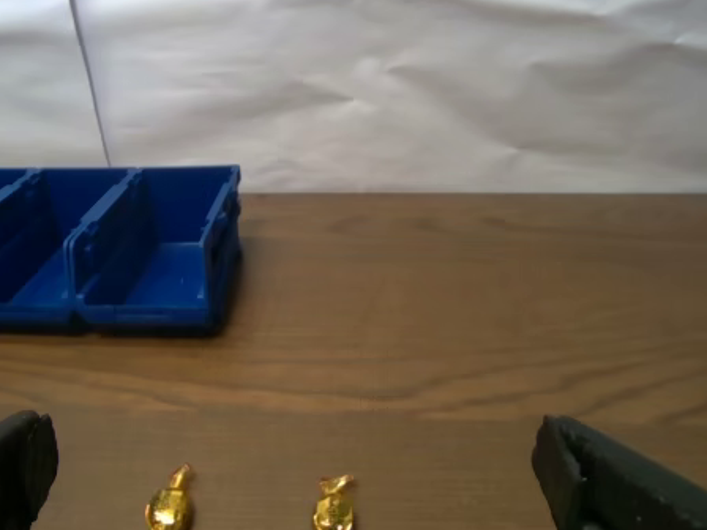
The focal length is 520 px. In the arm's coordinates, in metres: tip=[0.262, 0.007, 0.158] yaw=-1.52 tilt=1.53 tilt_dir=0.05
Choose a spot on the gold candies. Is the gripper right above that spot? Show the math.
Gold candies: at (169, 503)
Spot straight below the gripper: below the image
Gap right in the image ≈ -0.074 m
Gap up in the image ≈ 0.091 m
Image right, in the arm's axes = (cos(yaw), sin(yaw)) = (cos(-1.52), sin(-1.52)) = (0.051, -0.999)
Image up, in the arm's axes = (-sin(yaw), cos(yaw)) = (0.999, 0.051)
Move = gap right * image right + gap up * image up = -0.074 * (0.051, -0.999) + 0.091 * (0.999, 0.051) = (0.087, 0.079) m
New position = tip + move = (0.262, 0.007) + (0.087, 0.079) = (0.349, 0.086) m
Length of the move = sqrt(0.087^2 + 0.079^2) = 0.118 m
Lined up (within 0.02 m)? 0.118 >= 0.02, so no
